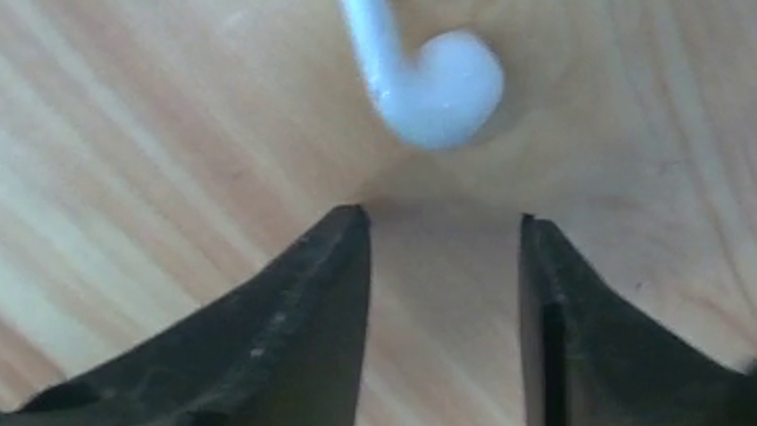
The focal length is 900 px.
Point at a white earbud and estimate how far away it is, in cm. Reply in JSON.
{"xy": [431, 90], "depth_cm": 13.7}
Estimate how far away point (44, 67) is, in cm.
13.9
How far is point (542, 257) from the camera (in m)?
0.116
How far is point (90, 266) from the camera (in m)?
0.158
